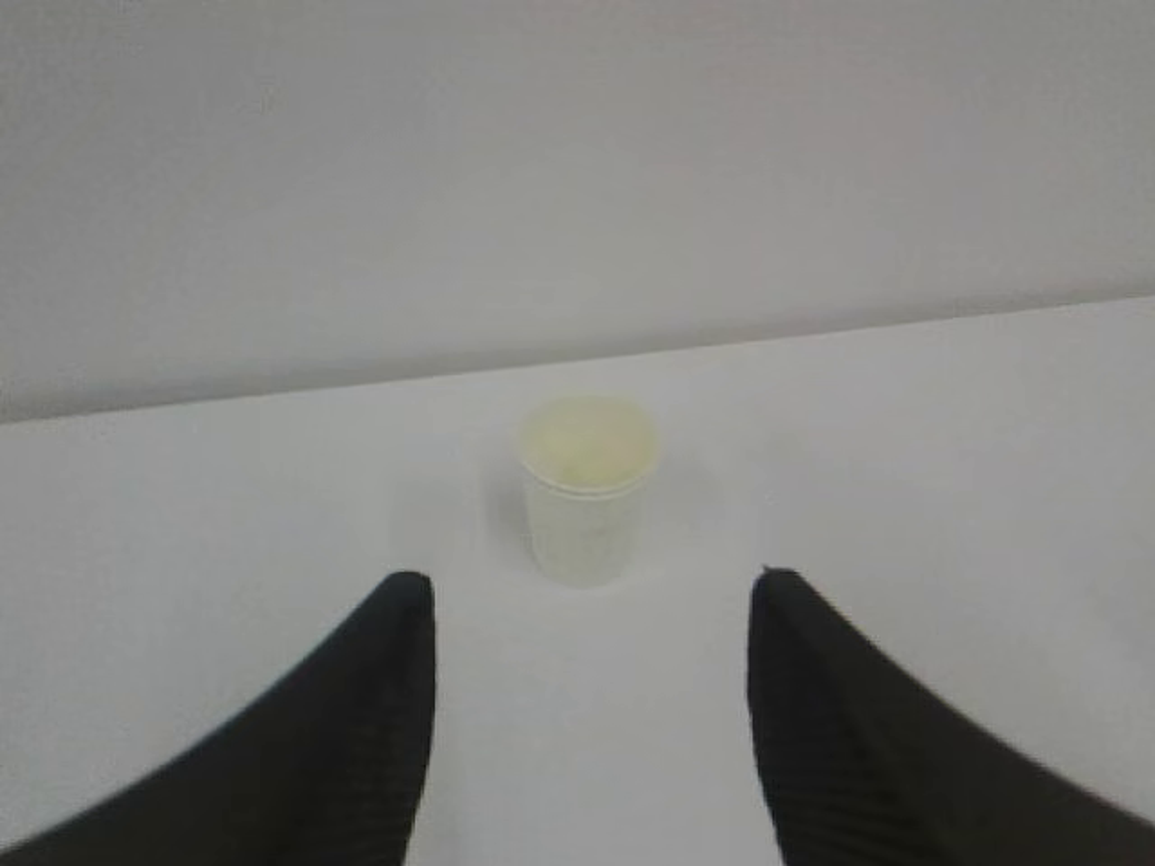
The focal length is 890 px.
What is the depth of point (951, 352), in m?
0.64
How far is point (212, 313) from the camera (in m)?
0.57
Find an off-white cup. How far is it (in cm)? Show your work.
Location: (587, 450)
Edges: (589, 396), (589, 585)
Span in pixels = 585 - 396 = 189 px
True span ~ 10.0 cm
Depth = focal length * true span / span in pixels = 890 * 10.0 / 189 = 47.1 cm
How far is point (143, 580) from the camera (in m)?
0.48
